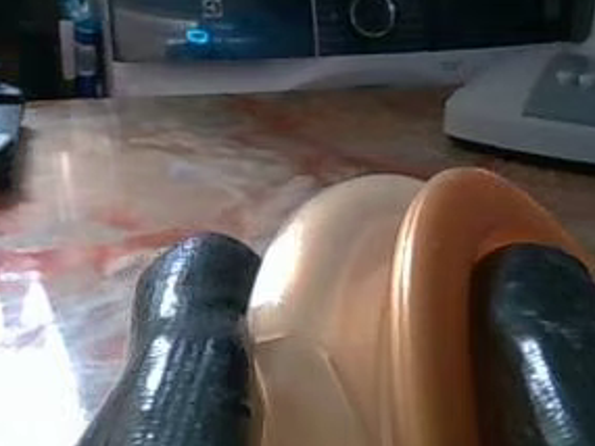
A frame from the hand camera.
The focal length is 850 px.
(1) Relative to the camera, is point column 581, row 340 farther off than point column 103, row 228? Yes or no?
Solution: No.
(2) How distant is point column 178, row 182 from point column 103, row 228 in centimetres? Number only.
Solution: 8.8
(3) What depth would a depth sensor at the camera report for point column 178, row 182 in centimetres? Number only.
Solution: 59.5
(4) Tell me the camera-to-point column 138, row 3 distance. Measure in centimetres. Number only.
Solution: 88.1
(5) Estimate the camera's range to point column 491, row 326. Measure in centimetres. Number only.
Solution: 7.8
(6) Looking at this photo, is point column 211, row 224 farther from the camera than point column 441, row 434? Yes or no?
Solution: Yes.
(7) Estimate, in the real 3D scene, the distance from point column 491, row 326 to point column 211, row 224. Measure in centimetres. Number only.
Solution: 45.5
